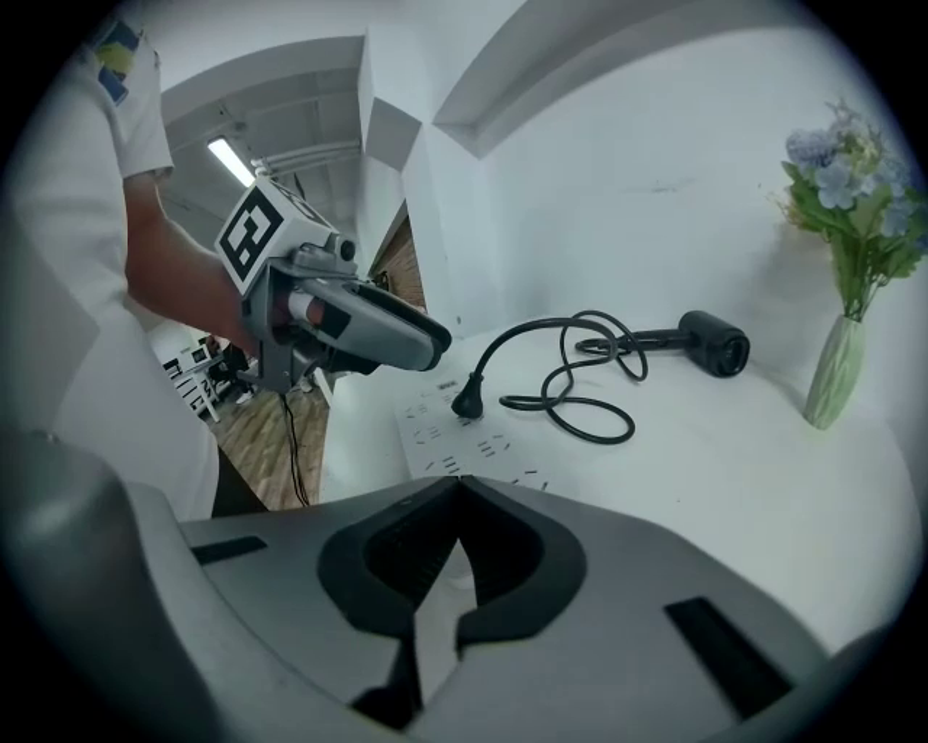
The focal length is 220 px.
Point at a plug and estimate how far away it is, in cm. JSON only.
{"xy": [469, 404], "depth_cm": 18.7}
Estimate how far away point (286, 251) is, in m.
0.12
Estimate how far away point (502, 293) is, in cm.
83.3
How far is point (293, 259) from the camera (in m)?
0.12
